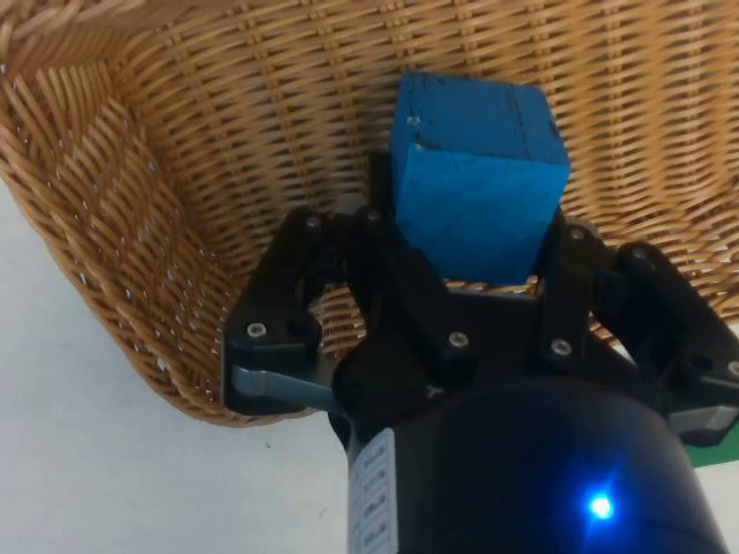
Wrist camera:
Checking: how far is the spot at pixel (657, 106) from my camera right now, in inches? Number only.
11.1
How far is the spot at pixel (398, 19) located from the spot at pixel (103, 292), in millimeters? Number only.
146
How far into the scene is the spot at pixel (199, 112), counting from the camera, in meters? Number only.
0.271
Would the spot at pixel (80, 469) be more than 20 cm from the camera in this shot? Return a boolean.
true
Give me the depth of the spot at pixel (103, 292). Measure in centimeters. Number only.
25.9
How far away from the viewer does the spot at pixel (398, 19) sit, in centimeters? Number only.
25.1
